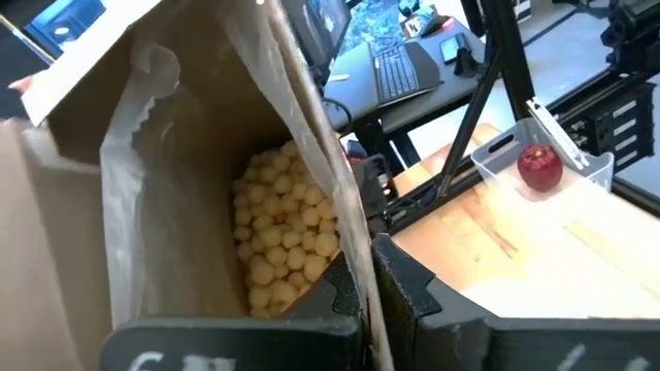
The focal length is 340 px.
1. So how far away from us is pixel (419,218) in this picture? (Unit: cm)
71.0
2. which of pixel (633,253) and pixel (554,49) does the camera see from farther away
pixel (554,49)
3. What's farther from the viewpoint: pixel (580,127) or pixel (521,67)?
pixel (580,127)
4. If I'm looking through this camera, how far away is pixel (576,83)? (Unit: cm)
198.9
